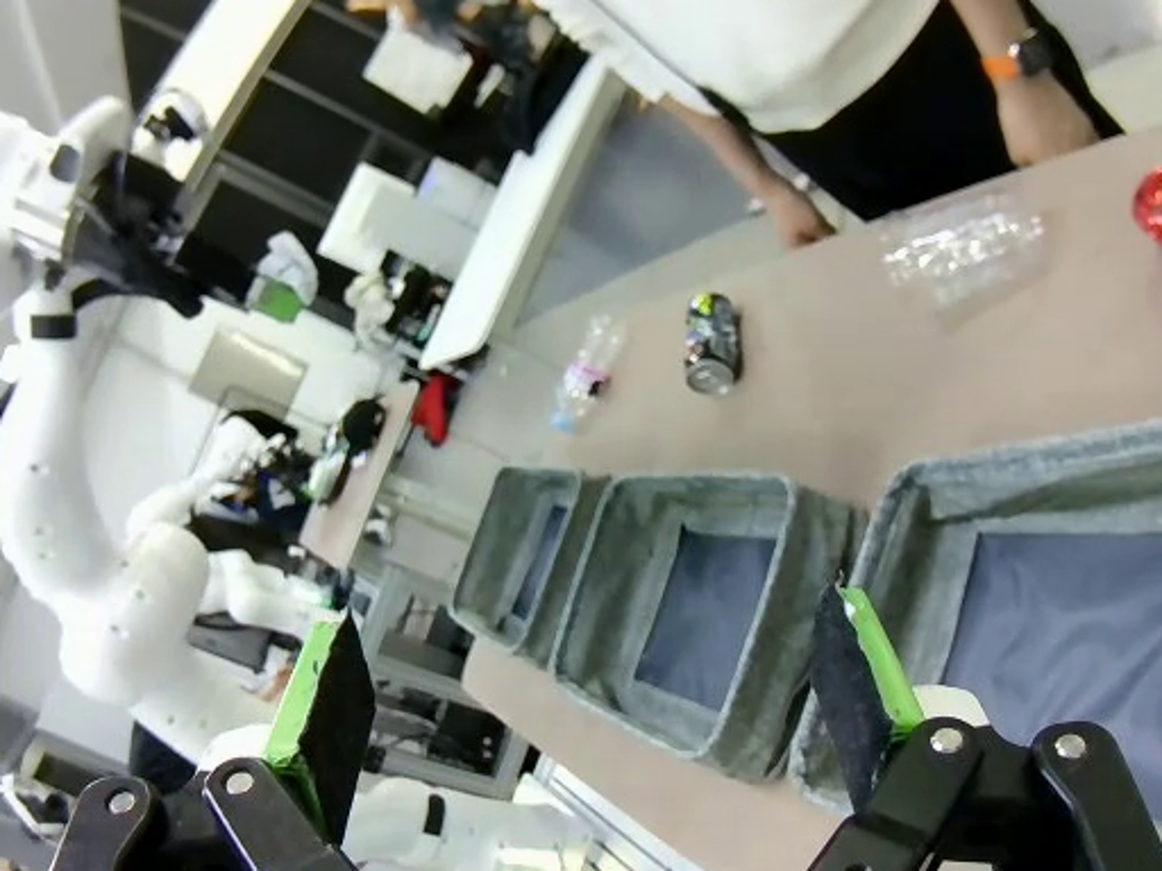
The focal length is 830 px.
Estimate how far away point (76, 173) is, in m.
0.486
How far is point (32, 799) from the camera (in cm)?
178.4
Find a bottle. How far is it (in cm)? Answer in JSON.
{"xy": [591, 373], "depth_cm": 115.4}
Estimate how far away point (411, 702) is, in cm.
260.7
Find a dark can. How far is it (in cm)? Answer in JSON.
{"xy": [711, 345], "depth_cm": 86.3}
